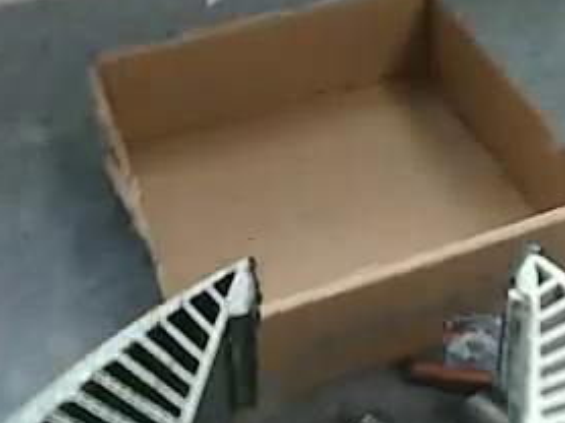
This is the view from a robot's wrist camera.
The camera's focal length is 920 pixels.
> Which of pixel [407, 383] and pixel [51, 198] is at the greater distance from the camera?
Pixel [51, 198]
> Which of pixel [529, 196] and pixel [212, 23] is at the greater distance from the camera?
Pixel [212, 23]
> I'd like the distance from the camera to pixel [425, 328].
32cm
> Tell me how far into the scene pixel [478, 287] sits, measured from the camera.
31cm
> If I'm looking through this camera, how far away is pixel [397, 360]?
32cm
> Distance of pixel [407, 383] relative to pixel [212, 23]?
24cm
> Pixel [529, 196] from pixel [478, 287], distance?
7cm
